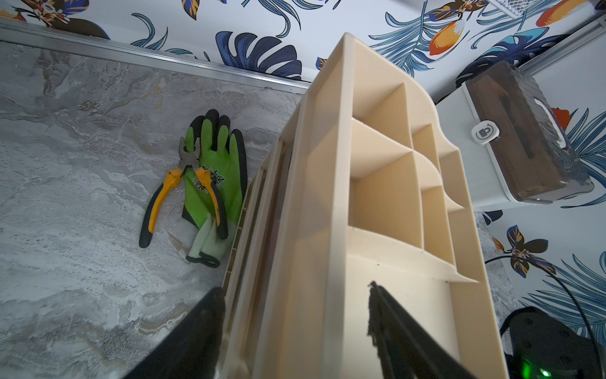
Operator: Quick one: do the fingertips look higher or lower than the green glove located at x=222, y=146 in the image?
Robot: lower
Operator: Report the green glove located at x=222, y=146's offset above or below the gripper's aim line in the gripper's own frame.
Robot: down: 28 mm
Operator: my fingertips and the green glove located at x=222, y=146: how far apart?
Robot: 310 mm
